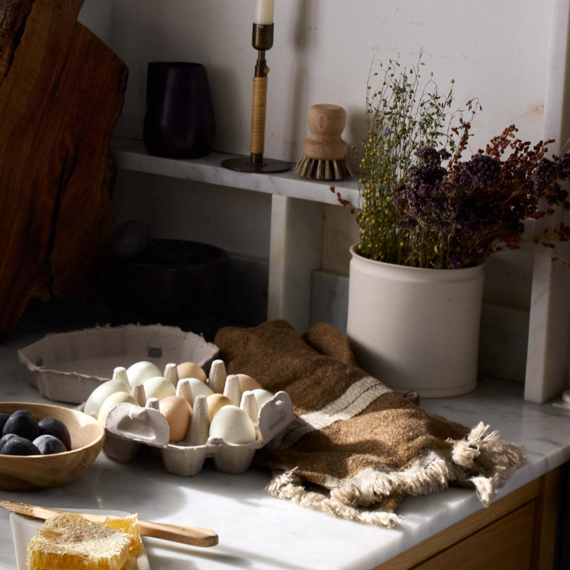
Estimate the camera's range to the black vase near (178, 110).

1968 mm.

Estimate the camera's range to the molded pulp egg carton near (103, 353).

1831 mm.

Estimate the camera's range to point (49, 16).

1815 mm.

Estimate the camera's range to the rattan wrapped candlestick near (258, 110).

1937 mm.

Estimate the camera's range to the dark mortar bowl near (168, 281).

1868 mm.

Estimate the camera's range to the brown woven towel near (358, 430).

1588 mm.

